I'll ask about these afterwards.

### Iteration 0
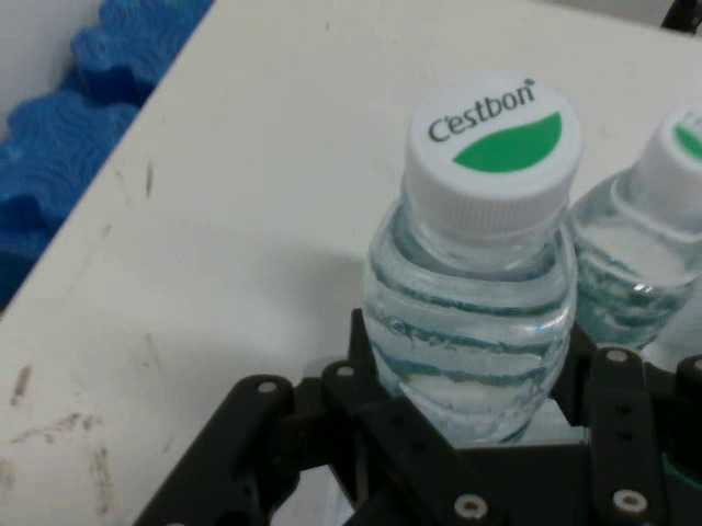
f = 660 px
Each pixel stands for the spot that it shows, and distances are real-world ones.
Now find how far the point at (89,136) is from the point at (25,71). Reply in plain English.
It's about 95 millimeters.
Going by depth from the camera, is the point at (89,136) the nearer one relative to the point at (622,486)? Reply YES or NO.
NO
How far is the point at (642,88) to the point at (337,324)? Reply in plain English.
328 millimeters or so.
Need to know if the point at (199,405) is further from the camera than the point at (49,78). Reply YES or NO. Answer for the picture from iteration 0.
NO

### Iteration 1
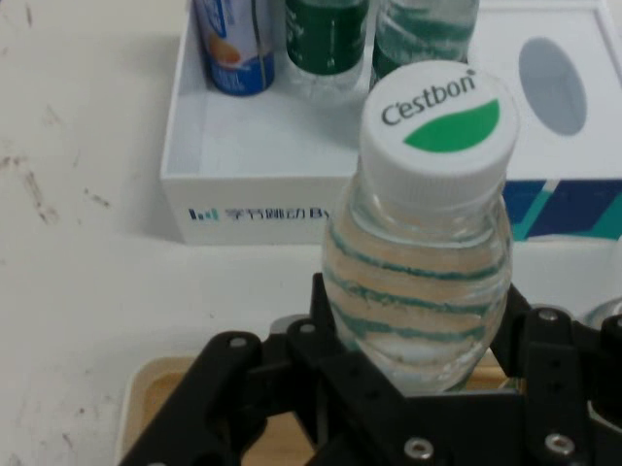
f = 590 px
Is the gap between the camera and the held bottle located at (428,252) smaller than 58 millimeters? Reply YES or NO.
NO

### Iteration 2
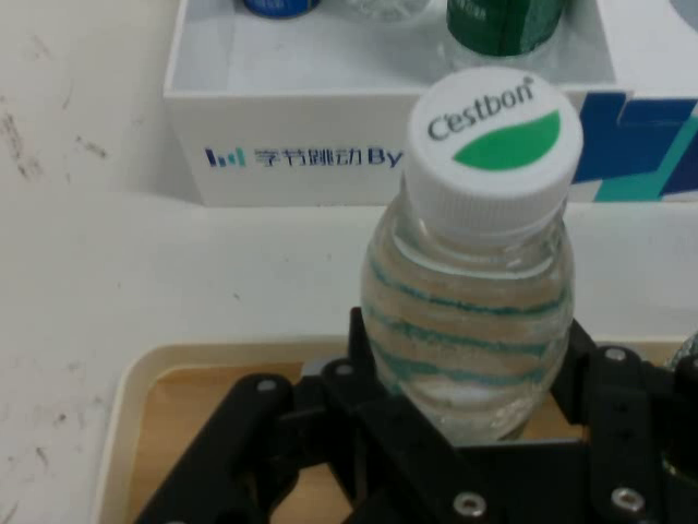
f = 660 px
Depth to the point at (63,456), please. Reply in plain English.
Its depth is about 292 millimeters.
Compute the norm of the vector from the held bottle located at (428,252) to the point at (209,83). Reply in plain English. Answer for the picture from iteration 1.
About 381 millimeters.
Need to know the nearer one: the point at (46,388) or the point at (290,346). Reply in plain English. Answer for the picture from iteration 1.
It looks like the point at (290,346) is nearer.
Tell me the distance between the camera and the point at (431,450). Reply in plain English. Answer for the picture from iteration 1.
Approximately 91 millimeters.
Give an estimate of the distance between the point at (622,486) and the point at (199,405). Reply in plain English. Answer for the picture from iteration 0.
That's roughly 293 millimeters.
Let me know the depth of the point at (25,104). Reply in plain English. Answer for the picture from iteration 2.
Roughly 391 millimeters.
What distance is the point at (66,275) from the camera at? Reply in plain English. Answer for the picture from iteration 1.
402 millimeters or so.
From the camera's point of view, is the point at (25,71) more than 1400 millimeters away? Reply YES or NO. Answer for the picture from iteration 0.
NO
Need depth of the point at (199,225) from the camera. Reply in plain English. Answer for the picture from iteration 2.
Looks like 349 millimeters.
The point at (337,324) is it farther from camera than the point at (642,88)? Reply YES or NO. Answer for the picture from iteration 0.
NO
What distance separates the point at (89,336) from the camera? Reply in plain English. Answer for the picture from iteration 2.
The depth is 319 millimeters.
